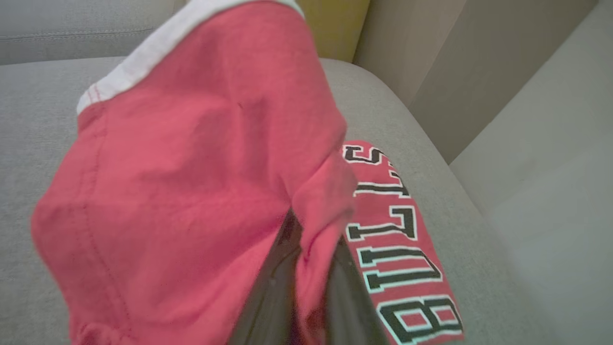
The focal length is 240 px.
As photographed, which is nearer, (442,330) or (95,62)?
(442,330)

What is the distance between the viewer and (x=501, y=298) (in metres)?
0.177

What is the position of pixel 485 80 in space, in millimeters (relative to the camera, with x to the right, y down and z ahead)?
(280, -175, 360)

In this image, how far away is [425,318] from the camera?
0.437 feet

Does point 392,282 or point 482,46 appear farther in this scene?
point 482,46

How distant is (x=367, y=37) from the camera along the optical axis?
457mm

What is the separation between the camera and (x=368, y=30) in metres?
0.450

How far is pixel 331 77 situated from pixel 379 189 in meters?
0.233

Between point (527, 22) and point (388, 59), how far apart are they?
19.2cm

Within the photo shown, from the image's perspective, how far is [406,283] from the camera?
142mm

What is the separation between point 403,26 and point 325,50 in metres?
0.137

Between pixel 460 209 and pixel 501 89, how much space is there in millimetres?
309

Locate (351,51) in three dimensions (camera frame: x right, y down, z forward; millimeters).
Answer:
(86, -272, 454)

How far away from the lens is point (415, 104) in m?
0.380

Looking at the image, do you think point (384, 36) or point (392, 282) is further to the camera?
point (384, 36)

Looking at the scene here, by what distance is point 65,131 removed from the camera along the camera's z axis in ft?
0.630

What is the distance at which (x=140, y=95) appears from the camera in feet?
0.344

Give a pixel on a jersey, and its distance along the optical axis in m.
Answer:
[398,240], 0.157 m
